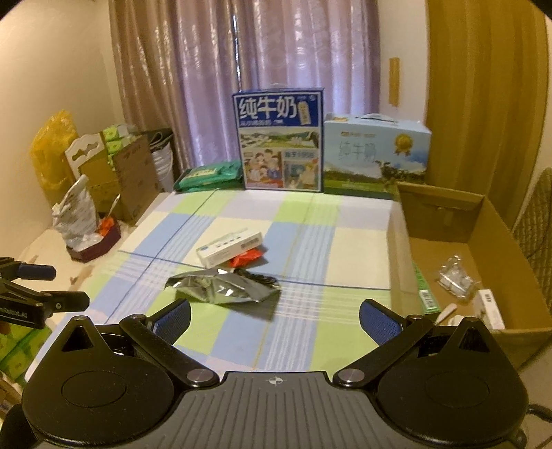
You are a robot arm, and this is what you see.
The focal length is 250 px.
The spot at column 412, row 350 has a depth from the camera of 6.7 centimetres.
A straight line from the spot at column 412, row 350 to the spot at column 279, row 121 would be 61.9 centimetres long.
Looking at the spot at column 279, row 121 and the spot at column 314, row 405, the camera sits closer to the spot at column 314, row 405.
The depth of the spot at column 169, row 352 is 6.6 centimetres.
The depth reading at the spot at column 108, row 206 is 112.9 centimetres.
